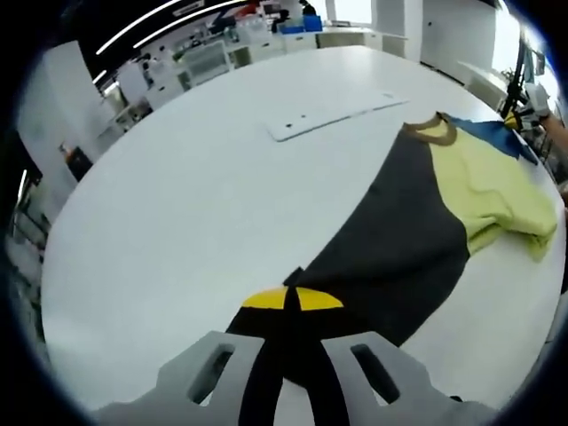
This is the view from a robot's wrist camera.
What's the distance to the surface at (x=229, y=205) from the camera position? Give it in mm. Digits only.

206

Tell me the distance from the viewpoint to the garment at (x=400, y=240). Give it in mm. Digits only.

147

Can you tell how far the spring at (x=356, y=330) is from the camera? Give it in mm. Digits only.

Not in this picture

